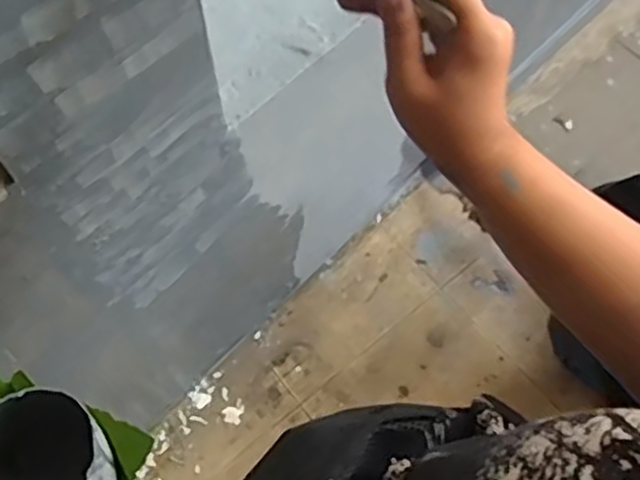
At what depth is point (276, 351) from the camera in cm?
149.8

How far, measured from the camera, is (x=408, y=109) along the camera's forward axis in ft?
1.41

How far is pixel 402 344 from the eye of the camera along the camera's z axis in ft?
5.01

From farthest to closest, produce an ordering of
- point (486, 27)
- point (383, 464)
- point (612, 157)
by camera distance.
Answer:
point (612, 157), point (383, 464), point (486, 27)

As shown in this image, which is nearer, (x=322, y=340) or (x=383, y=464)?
(x=383, y=464)

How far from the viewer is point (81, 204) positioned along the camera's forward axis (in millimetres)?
691

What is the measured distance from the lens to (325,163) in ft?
5.01

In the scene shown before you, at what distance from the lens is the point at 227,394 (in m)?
1.46

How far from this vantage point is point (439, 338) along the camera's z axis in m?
1.53

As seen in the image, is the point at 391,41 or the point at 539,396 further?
the point at 539,396

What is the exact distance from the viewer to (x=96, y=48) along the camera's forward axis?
544mm

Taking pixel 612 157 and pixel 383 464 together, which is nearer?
pixel 383 464

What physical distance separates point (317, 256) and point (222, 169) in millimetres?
711

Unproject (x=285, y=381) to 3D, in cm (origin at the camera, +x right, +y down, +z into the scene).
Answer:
(-7.5, 29.2, 147.6)

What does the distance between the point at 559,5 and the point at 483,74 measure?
140.4 centimetres

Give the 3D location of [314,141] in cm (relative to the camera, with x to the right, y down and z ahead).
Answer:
(-1.4, -21.6, 151.0)

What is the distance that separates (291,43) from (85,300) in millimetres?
412

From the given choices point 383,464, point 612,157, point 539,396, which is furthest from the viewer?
point 612,157

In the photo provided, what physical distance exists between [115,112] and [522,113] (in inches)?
50.52

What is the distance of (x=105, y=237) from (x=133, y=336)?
0.69 metres

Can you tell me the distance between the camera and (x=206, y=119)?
75.5 cm

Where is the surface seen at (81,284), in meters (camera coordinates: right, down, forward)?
(-0.281, 0.053, 0.800)

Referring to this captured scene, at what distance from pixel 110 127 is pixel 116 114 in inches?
0.59
